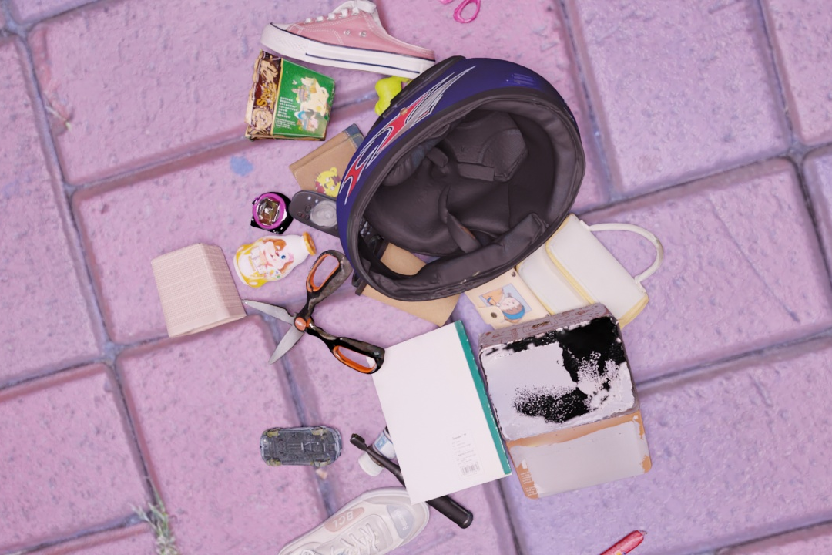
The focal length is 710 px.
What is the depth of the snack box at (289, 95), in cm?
95.3
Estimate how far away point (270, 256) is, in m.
0.950
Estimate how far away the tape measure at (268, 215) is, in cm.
99.0
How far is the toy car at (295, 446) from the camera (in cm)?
100.7
